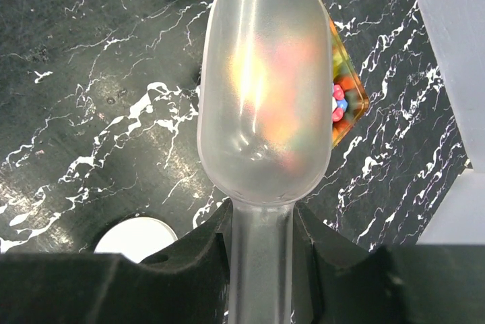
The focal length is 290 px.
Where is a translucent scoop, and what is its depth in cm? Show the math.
Pixel: (265, 102)
Opposite edges: (202, 161), (327, 161)
Apparent size = 327 - 202 = 125 px
Real size ≈ 5.6 cm
Depth = focal length * real size / apparent size = 290 * 5.6 / 125 = 13.0 cm
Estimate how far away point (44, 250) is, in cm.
26.5
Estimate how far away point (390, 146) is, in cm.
53.3
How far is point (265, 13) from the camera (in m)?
0.122
